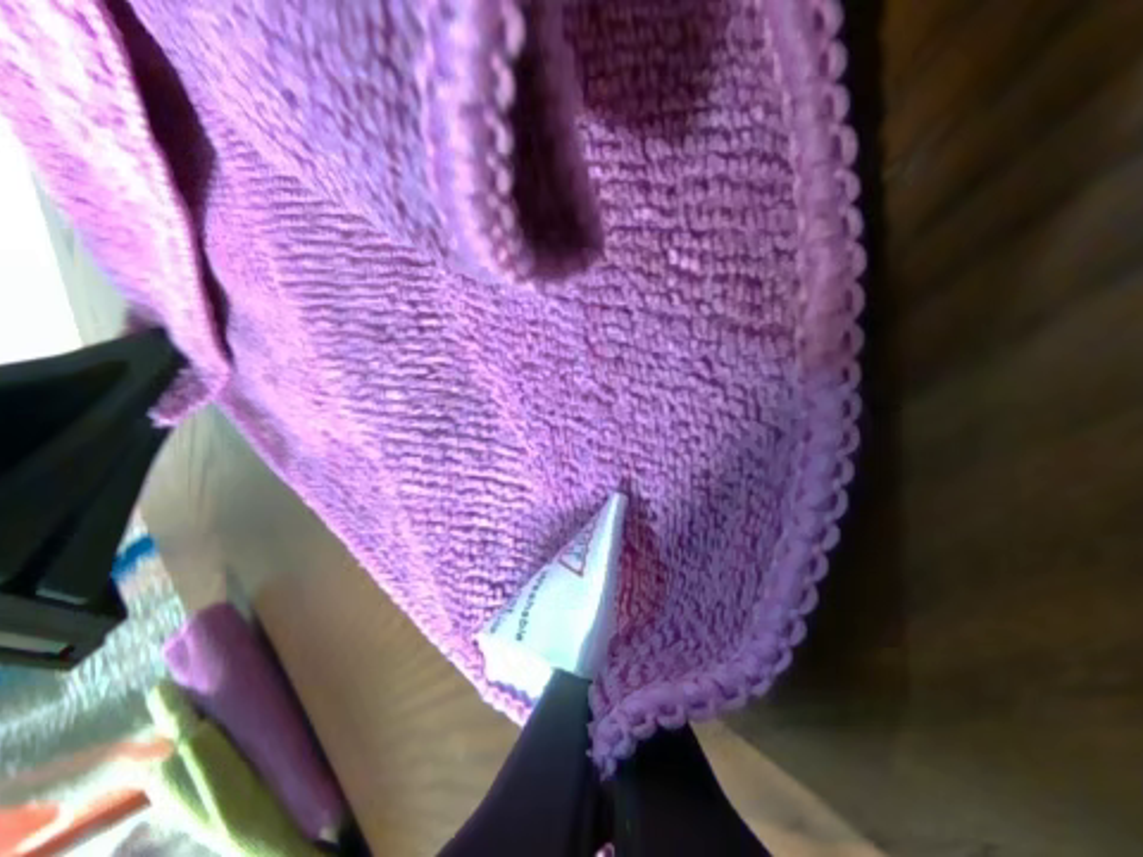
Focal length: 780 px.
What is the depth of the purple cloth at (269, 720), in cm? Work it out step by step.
Actual size ≈ 12.3 cm
Opposite edges: (185, 622), (346, 810)
Size in the image = √((346 − 185)² + (810 − 622)²) = 248 px
Depth = focal length × actual size ÷ size in the image = 780 × 12.3 ÷ 248 = 38.7 cm
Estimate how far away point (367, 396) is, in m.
0.142
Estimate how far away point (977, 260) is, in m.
0.050
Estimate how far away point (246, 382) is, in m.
0.208
